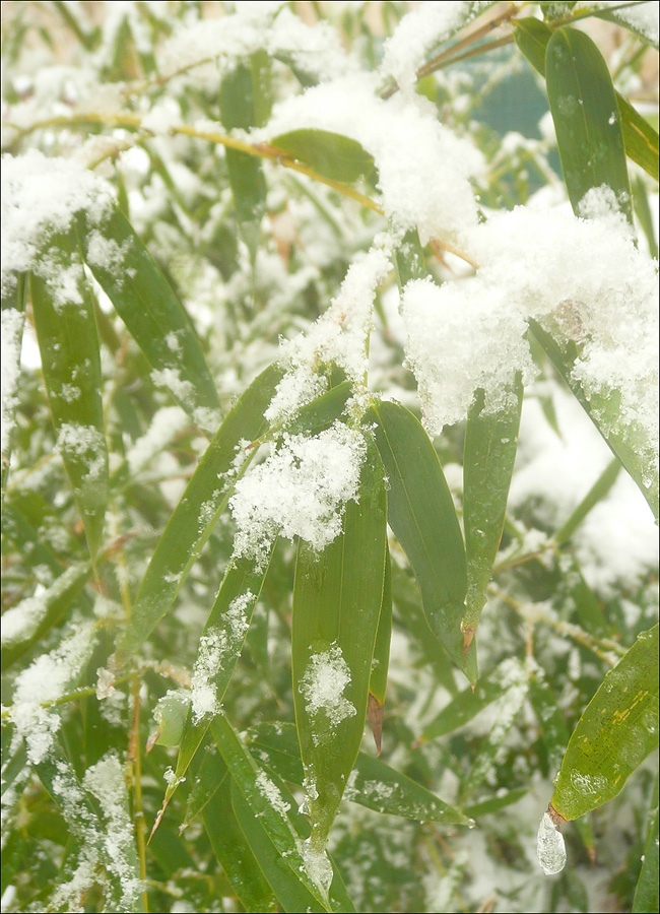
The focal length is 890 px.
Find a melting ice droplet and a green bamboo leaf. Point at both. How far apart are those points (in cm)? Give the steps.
Melting ice droplet: pixel (550, 847), depth ≈ 20.6 cm
Green bamboo leaf: pixel (337, 646), depth ≈ 22.0 cm
Difference in the image plane ≈ 6.6 cm
Depth difference = 22.0 - 20.6 = 1.4 cm
Total distance = √(difference in the image plane² + depth difference²) = √(6.6² + 1.4²) = 6.7 cm
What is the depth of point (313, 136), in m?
0.294
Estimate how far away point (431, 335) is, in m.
0.232
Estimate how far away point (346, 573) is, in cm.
22.2
